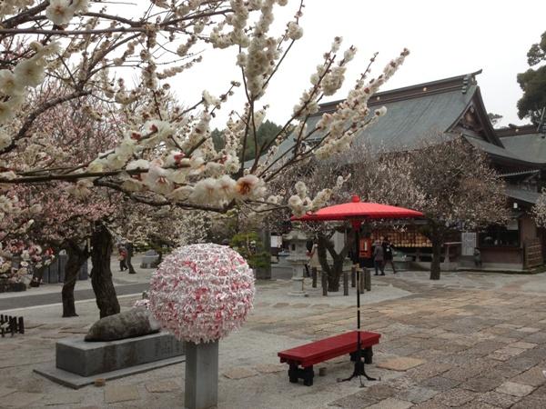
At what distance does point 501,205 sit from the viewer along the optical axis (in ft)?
71.2

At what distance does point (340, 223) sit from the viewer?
16234mm

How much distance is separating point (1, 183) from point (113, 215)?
6.97 meters

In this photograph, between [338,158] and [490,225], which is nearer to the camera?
[338,158]

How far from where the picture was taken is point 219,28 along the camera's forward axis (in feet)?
17.6

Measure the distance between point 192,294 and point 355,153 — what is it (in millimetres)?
15565

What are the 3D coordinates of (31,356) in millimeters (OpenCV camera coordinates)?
(-4201, 2650, 8406)

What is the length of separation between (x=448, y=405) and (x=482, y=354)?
270 centimetres

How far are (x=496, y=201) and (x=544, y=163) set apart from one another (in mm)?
8778

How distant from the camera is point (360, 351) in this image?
709 centimetres

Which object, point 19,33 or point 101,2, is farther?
point 101,2

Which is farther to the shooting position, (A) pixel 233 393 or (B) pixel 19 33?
(A) pixel 233 393

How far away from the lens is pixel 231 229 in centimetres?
2377

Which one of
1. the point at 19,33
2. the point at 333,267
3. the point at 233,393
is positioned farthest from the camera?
the point at 333,267

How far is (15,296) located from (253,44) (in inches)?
655

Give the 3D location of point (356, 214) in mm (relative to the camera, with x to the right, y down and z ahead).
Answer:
(1296, 163, 7523)

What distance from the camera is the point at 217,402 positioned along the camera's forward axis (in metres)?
5.78

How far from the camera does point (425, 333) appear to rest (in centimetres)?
964

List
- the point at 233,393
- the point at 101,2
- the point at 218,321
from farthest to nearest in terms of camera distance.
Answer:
the point at 233,393, the point at 218,321, the point at 101,2

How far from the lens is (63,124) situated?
427 inches

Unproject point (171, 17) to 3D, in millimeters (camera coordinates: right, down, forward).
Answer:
(-1000, -1843, 4766)

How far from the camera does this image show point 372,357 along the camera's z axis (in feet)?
25.4

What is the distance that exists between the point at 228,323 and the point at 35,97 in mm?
7617
